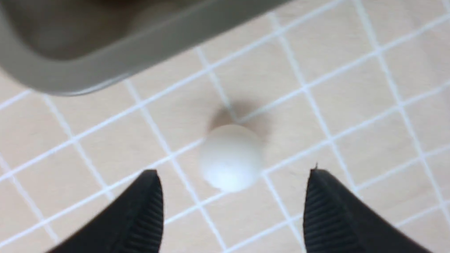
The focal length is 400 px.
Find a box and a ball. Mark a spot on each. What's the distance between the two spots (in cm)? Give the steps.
Box: pixel (74, 72), depth ~ 15.2 cm
Ball: pixel (232, 155), depth ~ 21.9 cm
Offset across the image ~ 7.4 cm
Depth offset = 21.9 - 15.2 = 6.7 cm
Straight-line distance = sqrt(offset across the image**2 + depth offset**2) = sqrt(7.4**2 + 6.7**2) = 10.0 cm
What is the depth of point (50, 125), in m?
0.249
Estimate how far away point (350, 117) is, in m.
0.252
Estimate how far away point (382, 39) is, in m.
0.240
